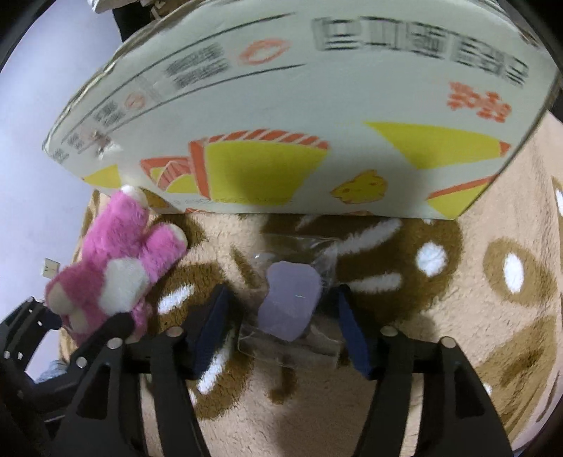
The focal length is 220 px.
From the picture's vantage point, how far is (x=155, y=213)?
15.9 cm

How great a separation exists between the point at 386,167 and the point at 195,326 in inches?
3.79

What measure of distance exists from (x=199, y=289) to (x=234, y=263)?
3.0 cm

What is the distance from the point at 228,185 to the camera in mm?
100

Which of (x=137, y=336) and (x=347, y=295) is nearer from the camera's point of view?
(x=347, y=295)

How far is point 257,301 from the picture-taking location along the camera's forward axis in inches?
4.67

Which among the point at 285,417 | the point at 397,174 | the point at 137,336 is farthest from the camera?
the point at 137,336

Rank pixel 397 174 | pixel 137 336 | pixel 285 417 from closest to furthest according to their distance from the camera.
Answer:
pixel 397 174 → pixel 285 417 → pixel 137 336

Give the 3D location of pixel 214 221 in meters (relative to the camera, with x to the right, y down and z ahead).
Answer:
(-0.044, -0.007, 0.139)

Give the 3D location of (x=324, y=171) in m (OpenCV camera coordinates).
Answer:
(0.017, -0.024, 0.079)

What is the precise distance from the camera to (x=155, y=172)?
9.2cm

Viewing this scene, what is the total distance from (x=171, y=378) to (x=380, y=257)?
4.37 inches

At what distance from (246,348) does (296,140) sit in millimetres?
112

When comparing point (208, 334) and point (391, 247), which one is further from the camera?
point (391, 247)

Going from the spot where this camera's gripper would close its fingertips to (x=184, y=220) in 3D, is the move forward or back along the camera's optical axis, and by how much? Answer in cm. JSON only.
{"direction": "forward", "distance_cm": 2.0}

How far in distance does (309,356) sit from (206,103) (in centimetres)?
12.2

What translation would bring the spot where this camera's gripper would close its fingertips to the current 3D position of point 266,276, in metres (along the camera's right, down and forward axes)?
(-0.008, -0.014, -0.019)

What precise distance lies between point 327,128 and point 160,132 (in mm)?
57

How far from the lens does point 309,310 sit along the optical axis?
0.101 meters

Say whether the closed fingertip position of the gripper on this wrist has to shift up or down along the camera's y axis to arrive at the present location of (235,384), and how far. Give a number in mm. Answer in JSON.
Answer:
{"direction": "down", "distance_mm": 58}

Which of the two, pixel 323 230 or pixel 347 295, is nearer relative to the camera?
pixel 347 295

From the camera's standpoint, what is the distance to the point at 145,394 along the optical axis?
4.53 inches

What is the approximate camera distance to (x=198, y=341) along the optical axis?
7.1 centimetres

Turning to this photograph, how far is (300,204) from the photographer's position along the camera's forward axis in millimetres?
111

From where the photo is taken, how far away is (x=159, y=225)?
0.122 m

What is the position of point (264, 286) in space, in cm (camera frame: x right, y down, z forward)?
(-0.9, 3.0, 12.0)

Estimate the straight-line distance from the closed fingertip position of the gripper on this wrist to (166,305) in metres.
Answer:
0.083
